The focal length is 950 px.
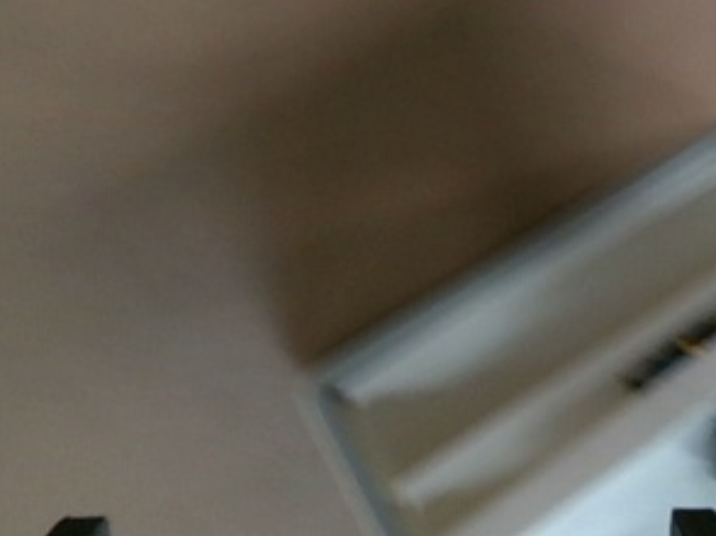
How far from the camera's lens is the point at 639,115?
1.565 feet

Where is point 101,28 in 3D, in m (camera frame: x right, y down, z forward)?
(-0.089, -0.084, 0.332)

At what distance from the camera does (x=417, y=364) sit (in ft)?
1.620

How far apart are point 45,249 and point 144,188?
1.78 inches

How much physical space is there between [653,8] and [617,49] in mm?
26

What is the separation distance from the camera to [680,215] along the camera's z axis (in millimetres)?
497

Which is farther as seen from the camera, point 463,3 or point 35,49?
point 463,3

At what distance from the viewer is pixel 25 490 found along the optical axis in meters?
0.478

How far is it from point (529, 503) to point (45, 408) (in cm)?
26.6

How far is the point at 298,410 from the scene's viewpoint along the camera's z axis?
1.723 feet

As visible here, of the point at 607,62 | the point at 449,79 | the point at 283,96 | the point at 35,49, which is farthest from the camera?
the point at 607,62

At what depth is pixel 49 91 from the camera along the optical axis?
1.118ft

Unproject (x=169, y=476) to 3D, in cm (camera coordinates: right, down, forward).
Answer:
(-9.7, 10.7, 51.7)

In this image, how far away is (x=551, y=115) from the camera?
451 mm

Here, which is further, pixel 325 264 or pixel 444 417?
pixel 444 417

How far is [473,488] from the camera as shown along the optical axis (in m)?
0.456

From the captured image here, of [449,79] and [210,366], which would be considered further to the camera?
[210,366]

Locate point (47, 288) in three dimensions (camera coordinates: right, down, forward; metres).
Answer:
(-0.125, 0.007, 0.400)

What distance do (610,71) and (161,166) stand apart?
218mm

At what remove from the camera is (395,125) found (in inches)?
16.38

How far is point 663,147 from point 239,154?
24.3 cm

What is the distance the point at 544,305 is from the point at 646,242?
0.216 ft

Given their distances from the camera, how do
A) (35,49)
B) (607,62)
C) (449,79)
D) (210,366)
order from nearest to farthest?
1. (35,49)
2. (449,79)
3. (607,62)
4. (210,366)
